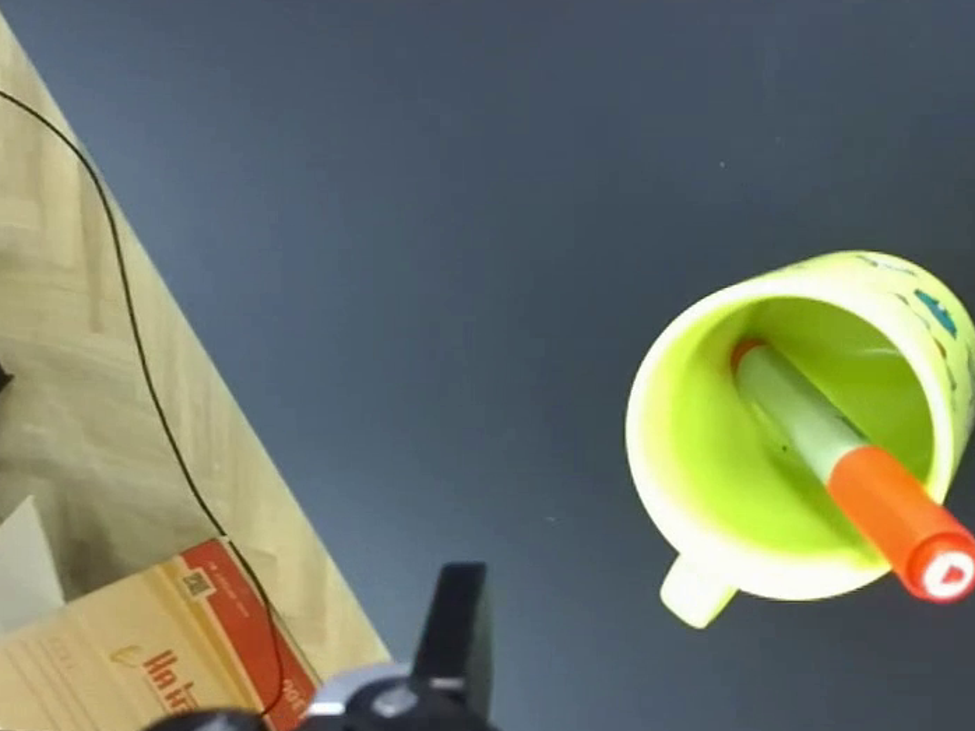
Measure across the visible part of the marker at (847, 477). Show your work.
Physical size ≈ 1.8 cm
Edges: (829, 496), (879, 447)
Size in the image = √((879 - 829)² + (496 - 447)²) = 70 px
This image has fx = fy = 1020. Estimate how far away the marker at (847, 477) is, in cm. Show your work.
Distance = focal length · physical size / size in the image = 1020 · 1.8 / 70 = 26.2 cm
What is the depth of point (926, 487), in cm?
25.7
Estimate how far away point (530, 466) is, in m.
0.414
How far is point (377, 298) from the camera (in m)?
0.422
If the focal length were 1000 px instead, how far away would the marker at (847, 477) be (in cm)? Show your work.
Distance = focal length · physical size / size in the image = 1000 · 1.8 / 70 = 25.7 cm
